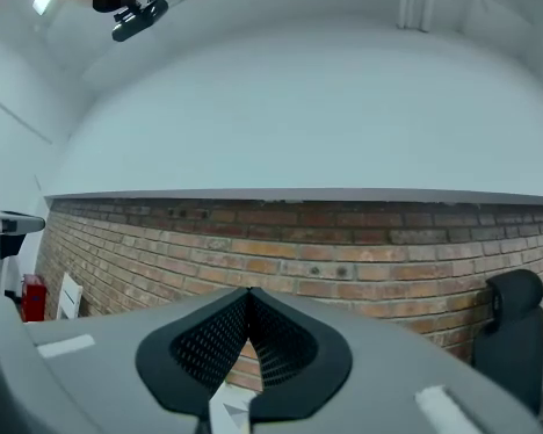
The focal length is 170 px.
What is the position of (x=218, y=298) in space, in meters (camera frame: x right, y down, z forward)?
(-0.031, 0.050, 0.097)

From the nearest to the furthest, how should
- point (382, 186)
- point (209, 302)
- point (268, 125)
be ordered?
point (209, 302)
point (382, 186)
point (268, 125)

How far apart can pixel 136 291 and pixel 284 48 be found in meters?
1.55

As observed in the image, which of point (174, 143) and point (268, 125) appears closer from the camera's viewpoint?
point (268, 125)

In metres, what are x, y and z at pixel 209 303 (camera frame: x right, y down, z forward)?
(-0.033, 0.049, 0.089)

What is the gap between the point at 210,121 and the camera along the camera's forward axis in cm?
67.7

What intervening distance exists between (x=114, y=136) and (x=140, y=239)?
2.845ft

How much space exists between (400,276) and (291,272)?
35.8 cm

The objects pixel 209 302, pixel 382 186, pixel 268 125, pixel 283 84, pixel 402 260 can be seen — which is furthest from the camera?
pixel 283 84

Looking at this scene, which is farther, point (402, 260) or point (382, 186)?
point (402, 260)

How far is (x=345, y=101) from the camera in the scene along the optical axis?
1.869 feet

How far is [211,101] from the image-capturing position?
0.73 m

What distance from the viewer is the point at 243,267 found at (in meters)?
0.60

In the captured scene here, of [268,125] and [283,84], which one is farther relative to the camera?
[283,84]

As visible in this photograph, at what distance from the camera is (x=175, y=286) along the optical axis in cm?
62.5

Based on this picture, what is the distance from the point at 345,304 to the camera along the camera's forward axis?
19.95 inches

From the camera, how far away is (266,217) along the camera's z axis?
2.115 ft

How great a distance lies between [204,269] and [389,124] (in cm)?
85.1

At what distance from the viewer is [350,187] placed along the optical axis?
0.47 metres

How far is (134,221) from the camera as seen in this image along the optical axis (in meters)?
0.78

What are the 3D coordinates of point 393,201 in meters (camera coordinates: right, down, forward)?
(0.439, -0.049, 0.566)

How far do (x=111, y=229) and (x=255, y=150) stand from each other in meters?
0.98

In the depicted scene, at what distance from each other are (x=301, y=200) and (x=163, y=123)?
836 mm
